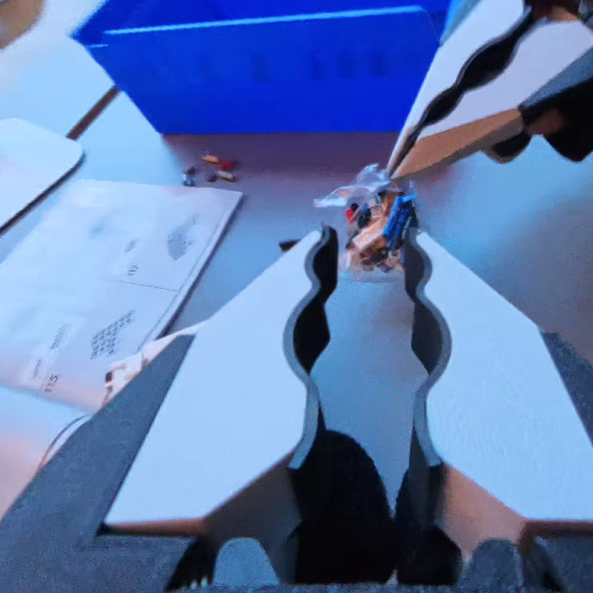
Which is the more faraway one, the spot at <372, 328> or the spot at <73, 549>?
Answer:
The spot at <372, 328>.
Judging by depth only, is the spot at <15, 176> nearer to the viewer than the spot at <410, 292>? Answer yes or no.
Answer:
No.
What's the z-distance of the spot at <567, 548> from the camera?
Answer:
5.6 centimeters.
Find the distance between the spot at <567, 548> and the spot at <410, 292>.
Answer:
8.1 centimeters.
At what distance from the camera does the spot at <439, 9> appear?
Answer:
46.2 centimeters.
